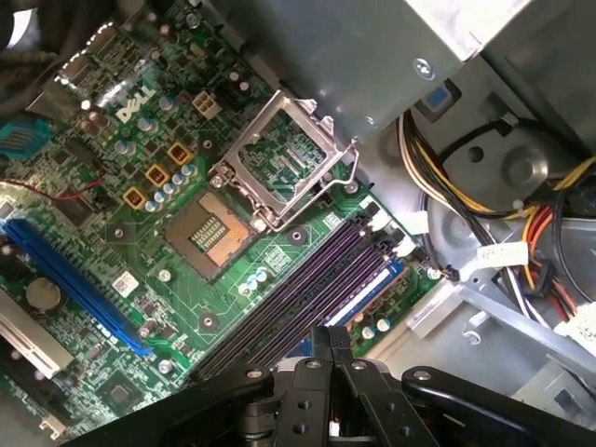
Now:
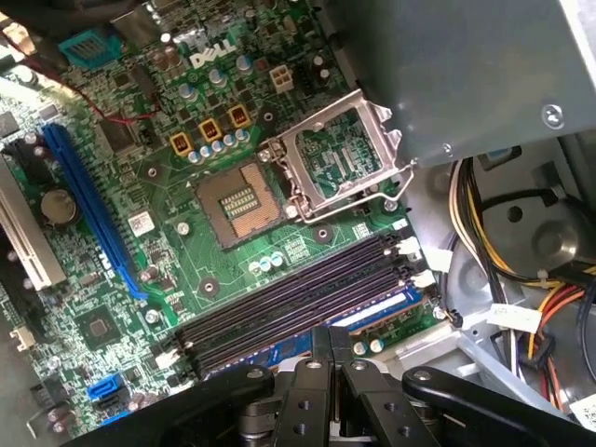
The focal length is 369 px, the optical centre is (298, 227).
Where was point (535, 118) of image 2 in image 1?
[412, 74]
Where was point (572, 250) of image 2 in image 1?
[544, 169]
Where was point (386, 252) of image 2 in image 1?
[361, 234]
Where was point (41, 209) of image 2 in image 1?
[28, 302]
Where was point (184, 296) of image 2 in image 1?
[189, 338]
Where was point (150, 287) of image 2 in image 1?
[154, 340]
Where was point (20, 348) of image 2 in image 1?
[53, 437]
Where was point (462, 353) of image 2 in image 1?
[468, 305]
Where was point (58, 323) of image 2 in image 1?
[81, 402]
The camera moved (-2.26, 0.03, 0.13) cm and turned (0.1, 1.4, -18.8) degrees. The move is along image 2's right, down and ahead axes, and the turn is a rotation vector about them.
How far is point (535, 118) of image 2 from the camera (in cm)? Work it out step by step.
Same point in image 1: (412, 74)
Lens distortion: small
Without the rotation = (412, 74) rotated by (-0.1, -1.4, 18.8) degrees = (445, 119)
Shift in x = 445 - 535 = -90 px
Pixels from centre = 445 - 298 = 147 px
Depth = (focal length * move right - pixels from centre * move ahead) / shift = (369 * (-2.26) - 147 * 0.13) / (-90) = (-833.94 - 19.11) / (-90) = -853.05 / (-90) = 9.5 cm
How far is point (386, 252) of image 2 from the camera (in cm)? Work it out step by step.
Same point in image 1: (361, 234)
Lens distortion: small
Without the rotation = (361, 234) rotated by (-0.1, -1.4, 18.8) degrees = (346, 253)
Shift in x = 346 - 386 = -40 px
Pixels from centre = 346 - 298 = 48 px
Depth = (focal length * move right - pixels from centre * move ahead) / shift = (369 * (-2.26) - 48 * 0.13) / (-40) = (-833.94 - 6.24) / (-40) = -840.18 / (-40) = 21.0 cm
